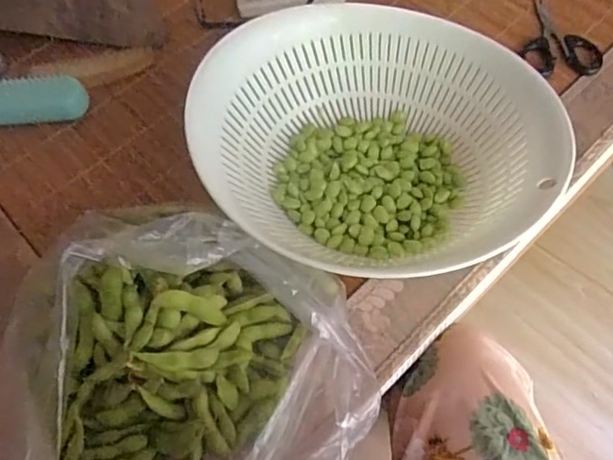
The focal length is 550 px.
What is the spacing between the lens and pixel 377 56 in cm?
49.8

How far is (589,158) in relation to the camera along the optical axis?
0.486 metres

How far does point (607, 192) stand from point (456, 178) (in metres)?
0.656

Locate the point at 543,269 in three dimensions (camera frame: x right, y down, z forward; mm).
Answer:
(419, 69, 939)

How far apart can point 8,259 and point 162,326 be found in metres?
0.204

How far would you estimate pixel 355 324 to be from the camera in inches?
16.87

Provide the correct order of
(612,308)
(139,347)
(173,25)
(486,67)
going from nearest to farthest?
1. (139,347)
2. (486,67)
3. (173,25)
4. (612,308)

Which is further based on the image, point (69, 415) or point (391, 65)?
point (391, 65)

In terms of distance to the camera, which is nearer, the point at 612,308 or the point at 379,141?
the point at 379,141

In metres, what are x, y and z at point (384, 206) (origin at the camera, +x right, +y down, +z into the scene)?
(0.065, -0.020, 0.448)

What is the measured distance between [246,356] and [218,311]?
3.8 cm

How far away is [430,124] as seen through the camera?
1.635ft

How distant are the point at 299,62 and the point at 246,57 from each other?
5.2cm

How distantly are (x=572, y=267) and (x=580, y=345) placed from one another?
0.140 metres

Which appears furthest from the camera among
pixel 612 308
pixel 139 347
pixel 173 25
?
pixel 612 308

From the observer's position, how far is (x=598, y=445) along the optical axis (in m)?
0.802

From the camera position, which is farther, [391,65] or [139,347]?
[391,65]

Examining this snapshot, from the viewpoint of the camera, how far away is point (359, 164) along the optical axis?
47.6cm

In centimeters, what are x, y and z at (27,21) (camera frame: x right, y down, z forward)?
(-30.1, -22.7, 62.7)

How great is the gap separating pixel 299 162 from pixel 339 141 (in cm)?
4.2

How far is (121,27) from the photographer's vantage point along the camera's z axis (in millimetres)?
624

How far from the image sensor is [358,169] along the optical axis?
1.548ft

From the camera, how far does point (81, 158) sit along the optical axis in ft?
1.797
